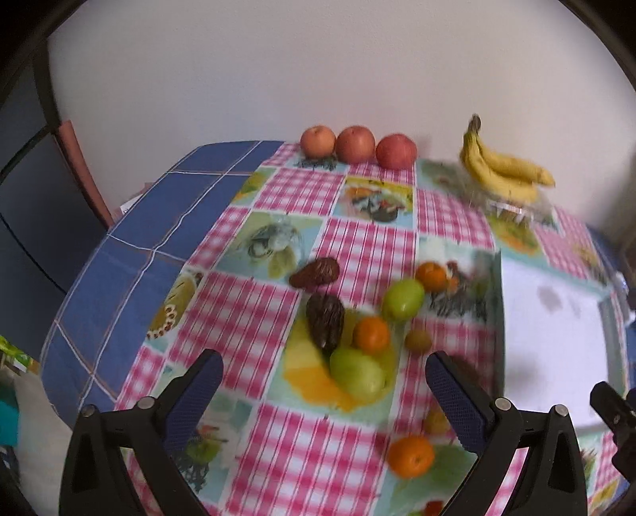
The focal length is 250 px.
### Say the depth of point [290, 176]. Answer in centimeters.
The camera is 39.6 centimetres from point [290, 176].

### Say the depth of point [287, 401]. Answer in centimeters.
The camera is 20.0 centimetres from point [287, 401].

### Say the depth of point [343, 153]. Answer in centimeters.
The camera is 40.5 centimetres from point [343, 153].

### Say the depth of point [419, 86]. Answer in centimeters.
The camera is 33.1 centimetres from point [419, 86].

